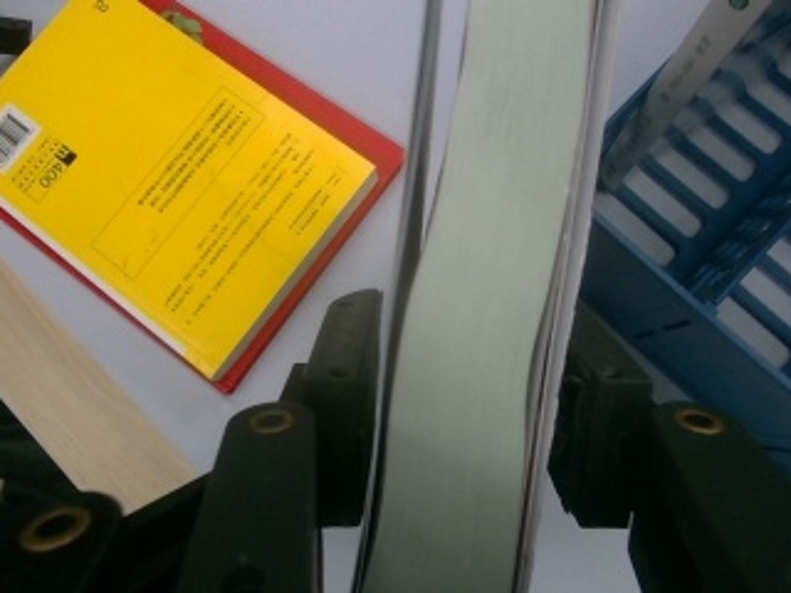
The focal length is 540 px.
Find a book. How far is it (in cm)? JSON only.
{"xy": [174, 166], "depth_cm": 30.3}
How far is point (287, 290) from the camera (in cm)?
30.0
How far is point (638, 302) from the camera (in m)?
0.25
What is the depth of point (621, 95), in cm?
32.8
